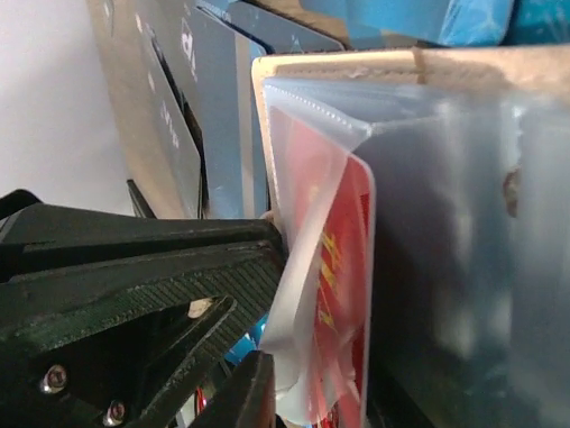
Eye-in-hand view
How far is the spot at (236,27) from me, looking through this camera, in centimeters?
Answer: About 12.0 cm.
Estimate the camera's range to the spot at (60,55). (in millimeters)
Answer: It's 508 mm away.
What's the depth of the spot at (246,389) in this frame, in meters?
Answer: 0.074 m, roughly.
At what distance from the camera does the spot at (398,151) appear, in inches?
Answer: 2.5 in.
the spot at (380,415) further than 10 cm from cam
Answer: No
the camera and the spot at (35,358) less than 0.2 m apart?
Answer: Yes
